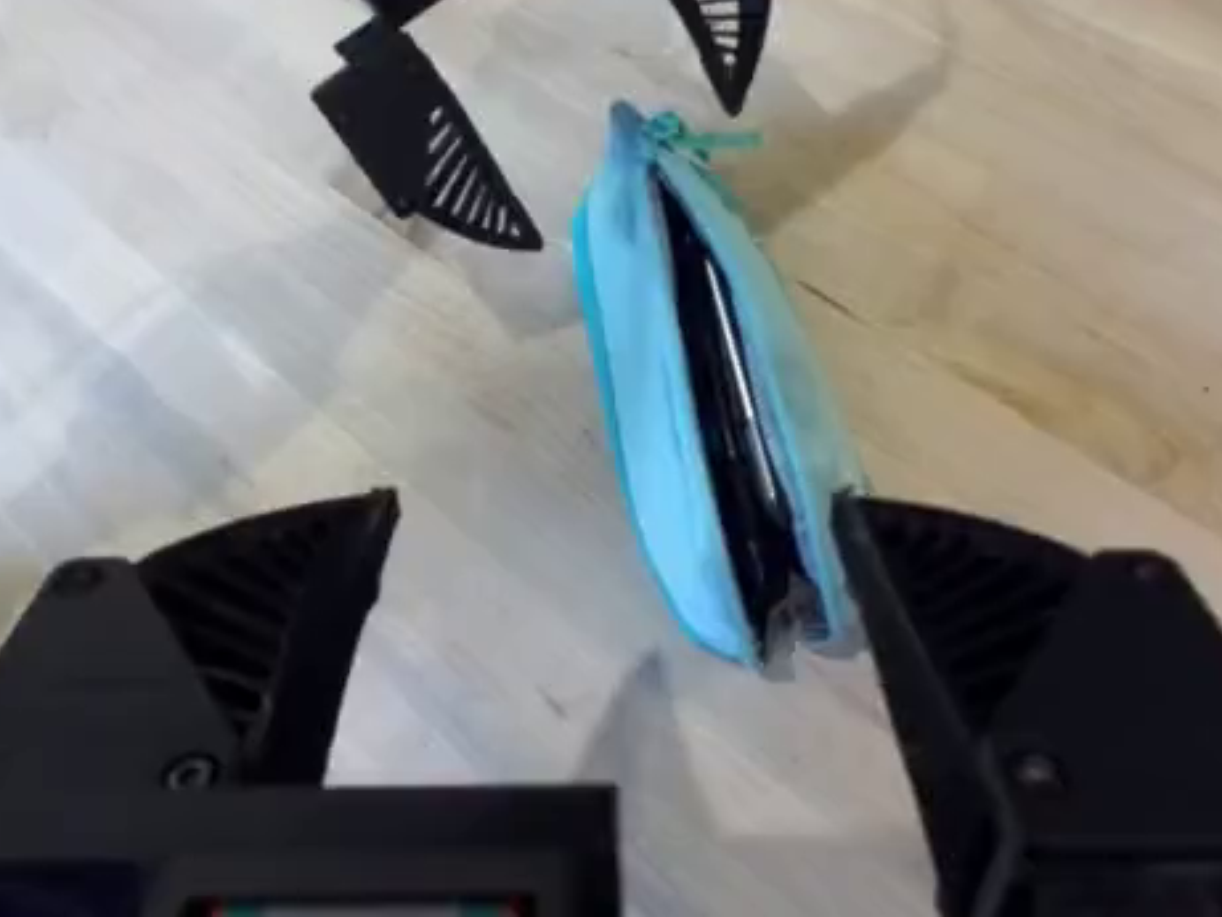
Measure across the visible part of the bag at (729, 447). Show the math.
Physical size ≈ 21.1 cm
Edge pixels: (610, 118), (796, 631)
Size in the image = √((796 - 610)² + (631 - 118)²) = 546 px
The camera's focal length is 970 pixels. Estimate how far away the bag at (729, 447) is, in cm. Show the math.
Depth = focal length × physical size / size in the image = 970 × 21.1 / 546 = 37.5 cm
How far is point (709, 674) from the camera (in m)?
0.388
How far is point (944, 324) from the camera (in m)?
0.418
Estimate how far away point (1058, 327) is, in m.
0.408
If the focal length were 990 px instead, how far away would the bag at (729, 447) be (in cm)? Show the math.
Depth = focal length × physical size / size in the image = 990 × 21.1 / 546 = 38.3 cm
